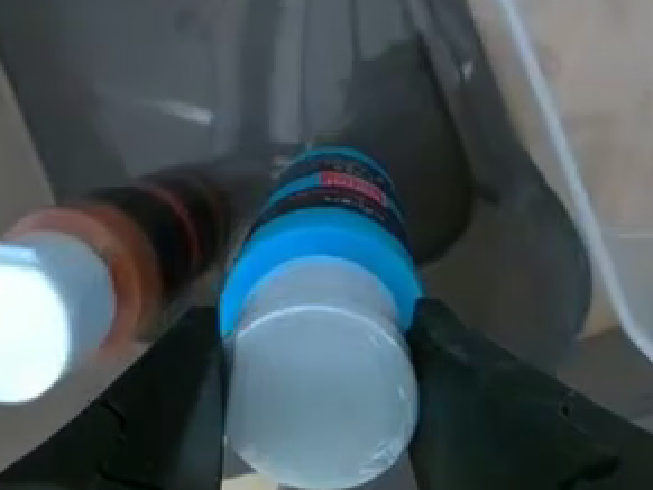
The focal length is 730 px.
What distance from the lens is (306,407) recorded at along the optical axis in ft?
0.334

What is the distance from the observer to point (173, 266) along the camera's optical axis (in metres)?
0.166

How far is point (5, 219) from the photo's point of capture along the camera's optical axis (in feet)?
0.759

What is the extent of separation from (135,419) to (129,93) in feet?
0.547

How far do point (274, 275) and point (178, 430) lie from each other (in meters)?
0.048

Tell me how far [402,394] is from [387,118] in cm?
12.7

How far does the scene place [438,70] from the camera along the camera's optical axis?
21.1cm

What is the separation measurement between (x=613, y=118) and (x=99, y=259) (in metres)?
0.148

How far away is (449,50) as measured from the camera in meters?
0.209

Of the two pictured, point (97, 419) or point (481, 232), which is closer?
point (97, 419)

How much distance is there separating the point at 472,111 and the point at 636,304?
6.9 cm

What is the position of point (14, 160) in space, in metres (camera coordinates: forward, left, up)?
(0.228, 0.103, 0.028)

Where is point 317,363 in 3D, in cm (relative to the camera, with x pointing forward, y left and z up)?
(10.1, 0.2, -1.6)

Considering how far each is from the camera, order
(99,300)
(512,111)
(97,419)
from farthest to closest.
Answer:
(512,111) > (99,300) > (97,419)

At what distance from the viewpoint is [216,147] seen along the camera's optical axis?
0.219 meters

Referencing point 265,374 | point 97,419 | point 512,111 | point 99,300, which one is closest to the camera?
point 97,419

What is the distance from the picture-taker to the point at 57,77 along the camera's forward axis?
0.715ft

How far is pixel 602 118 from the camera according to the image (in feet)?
0.693

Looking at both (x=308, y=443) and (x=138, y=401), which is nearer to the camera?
(x=138, y=401)

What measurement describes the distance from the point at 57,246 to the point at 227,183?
0.093 meters

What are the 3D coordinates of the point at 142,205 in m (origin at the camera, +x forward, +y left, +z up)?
(0.168, 0.044, 0.009)

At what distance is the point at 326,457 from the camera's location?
103mm

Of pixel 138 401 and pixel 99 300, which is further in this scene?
pixel 99 300
